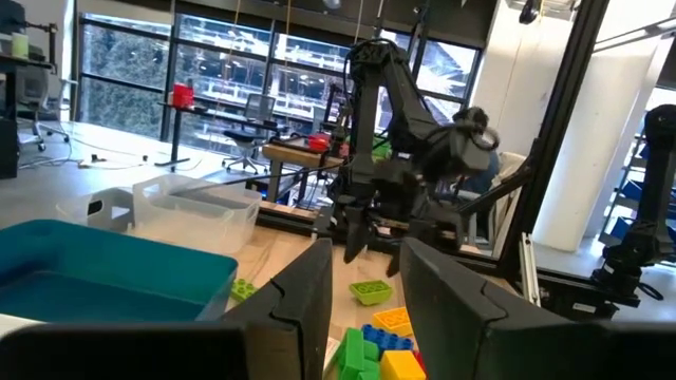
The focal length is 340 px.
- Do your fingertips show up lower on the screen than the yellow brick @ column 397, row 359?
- no
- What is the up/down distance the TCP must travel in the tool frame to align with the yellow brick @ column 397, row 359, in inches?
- 8.9 inches down
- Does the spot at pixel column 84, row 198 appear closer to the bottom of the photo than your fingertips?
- no
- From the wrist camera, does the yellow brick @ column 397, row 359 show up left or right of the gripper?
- right
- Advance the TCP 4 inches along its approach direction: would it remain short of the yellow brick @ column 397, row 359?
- yes
